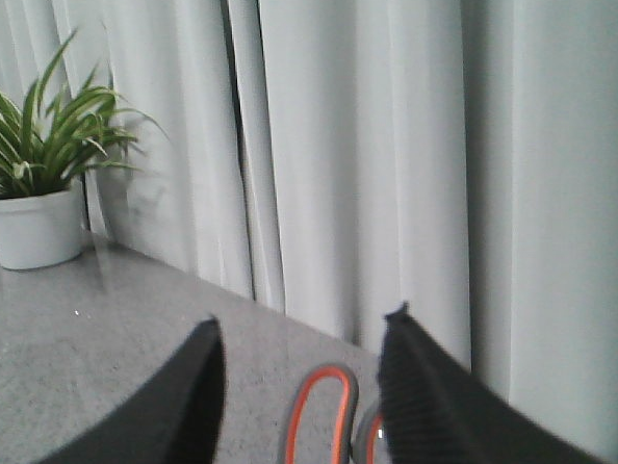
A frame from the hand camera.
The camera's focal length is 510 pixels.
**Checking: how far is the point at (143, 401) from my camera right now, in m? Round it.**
0.08 m

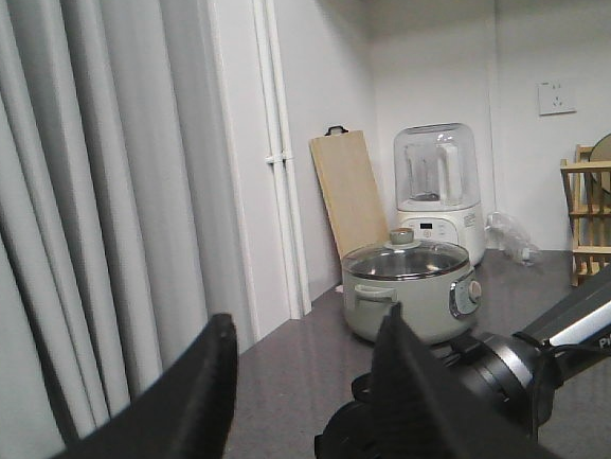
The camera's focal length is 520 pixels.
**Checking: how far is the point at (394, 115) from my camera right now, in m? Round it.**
1.50 m

